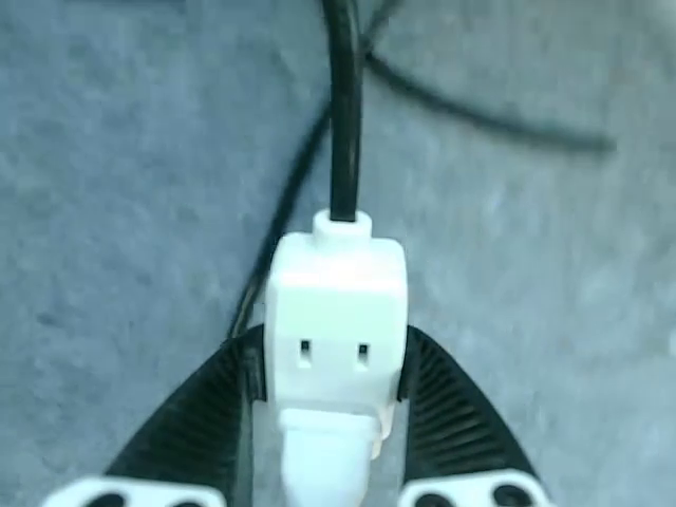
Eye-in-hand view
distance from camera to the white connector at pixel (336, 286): 105 millimetres
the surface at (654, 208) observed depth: 147 millimetres
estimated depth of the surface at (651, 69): 138 millimetres
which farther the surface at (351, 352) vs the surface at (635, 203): the surface at (635, 203)
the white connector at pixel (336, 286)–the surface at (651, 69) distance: 114 millimetres
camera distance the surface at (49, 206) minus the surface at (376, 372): 43 millimetres
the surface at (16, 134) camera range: 148 millimetres
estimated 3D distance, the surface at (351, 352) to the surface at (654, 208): 108 millimetres
